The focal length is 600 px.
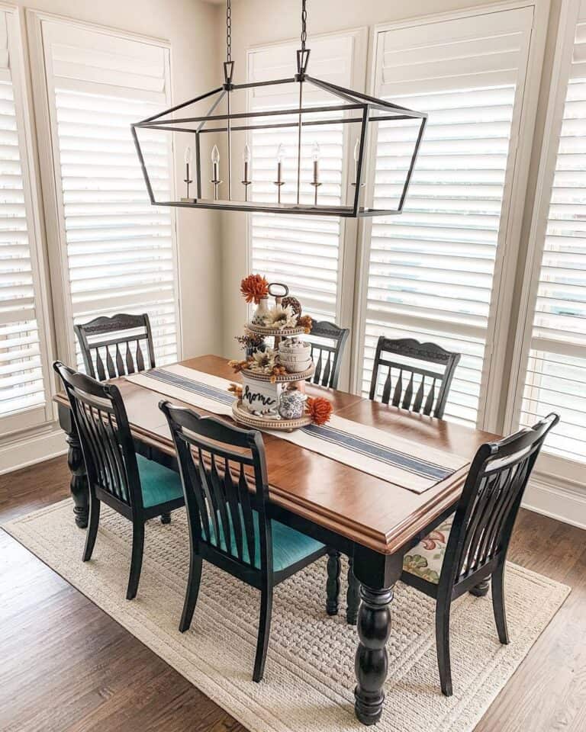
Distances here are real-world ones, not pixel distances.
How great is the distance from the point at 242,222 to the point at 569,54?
2.37 metres

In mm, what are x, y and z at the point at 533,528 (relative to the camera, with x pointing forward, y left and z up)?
(3168, -1272, -861)

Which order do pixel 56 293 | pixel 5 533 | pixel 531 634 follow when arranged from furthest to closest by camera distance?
pixel 56 293
pixel 5 533
pixel 531 634

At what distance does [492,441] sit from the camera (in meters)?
2.41

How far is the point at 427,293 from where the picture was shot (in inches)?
136

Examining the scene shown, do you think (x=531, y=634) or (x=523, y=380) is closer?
(x=531, y=634)

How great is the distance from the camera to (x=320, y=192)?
12.8ft

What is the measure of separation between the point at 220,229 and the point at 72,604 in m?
2.95

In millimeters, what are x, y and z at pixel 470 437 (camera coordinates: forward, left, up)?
(2445, -724, -291)

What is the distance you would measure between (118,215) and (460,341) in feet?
7.50

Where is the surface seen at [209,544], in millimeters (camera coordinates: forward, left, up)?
(2217, 309, -659)

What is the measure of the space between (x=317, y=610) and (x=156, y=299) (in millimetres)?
2526

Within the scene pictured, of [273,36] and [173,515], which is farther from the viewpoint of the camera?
[273,36]

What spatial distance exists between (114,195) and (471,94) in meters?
2.21

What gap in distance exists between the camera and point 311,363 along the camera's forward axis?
244cm

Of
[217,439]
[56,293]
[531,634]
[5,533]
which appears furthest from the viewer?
[56,293]

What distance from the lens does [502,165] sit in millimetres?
3084

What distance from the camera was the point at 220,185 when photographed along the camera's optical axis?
14.8ft

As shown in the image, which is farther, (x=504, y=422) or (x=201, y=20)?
(x=201, y=20)

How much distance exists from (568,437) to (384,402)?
1.00 meters

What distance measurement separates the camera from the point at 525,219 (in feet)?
10.2

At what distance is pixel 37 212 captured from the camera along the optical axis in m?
3.49

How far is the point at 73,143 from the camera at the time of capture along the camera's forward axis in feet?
11.7
